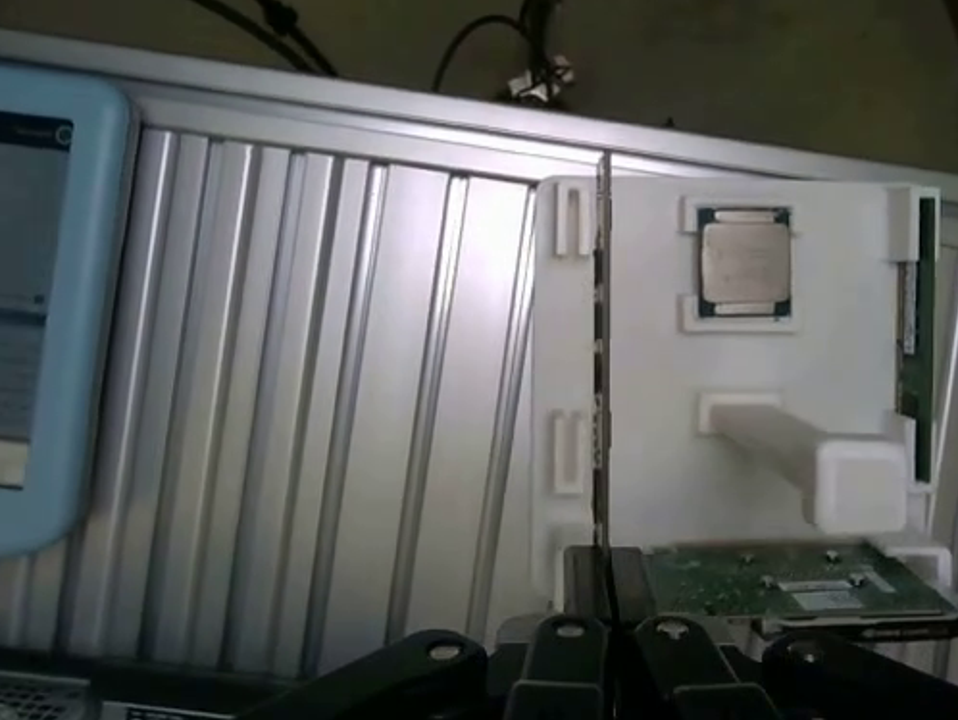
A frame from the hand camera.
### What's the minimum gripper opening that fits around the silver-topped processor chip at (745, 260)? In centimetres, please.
Something like 4.4 cm.

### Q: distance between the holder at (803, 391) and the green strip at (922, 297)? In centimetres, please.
Around 7.1 cm, point to point.

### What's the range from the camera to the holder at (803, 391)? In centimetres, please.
It's roughly 37.2 cm from the lens.

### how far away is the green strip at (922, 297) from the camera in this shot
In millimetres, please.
355 mm or so.

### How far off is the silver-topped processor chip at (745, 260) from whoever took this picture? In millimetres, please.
359 mm or so.

